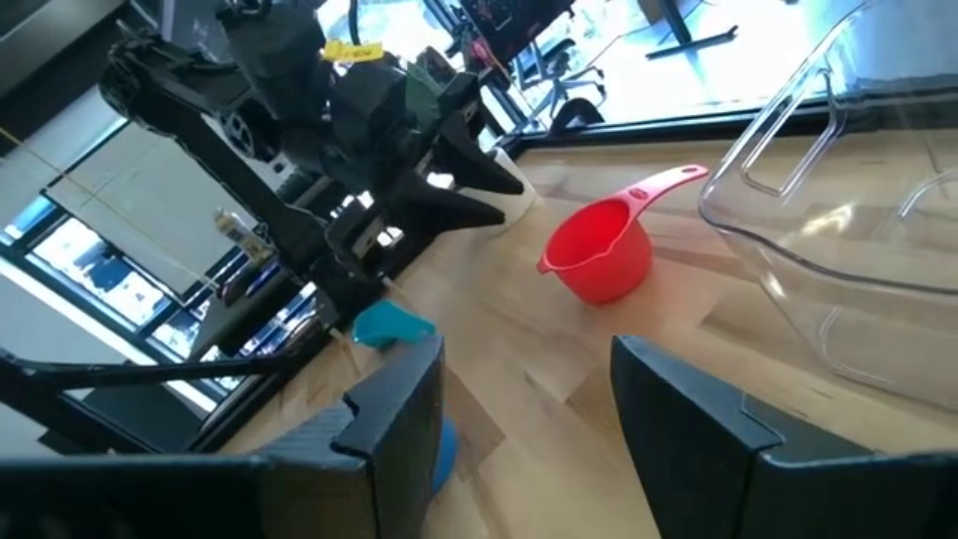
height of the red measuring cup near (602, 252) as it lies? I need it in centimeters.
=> 4.9
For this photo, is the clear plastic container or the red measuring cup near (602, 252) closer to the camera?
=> clear plastic container
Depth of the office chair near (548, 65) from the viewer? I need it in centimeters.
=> 350.6
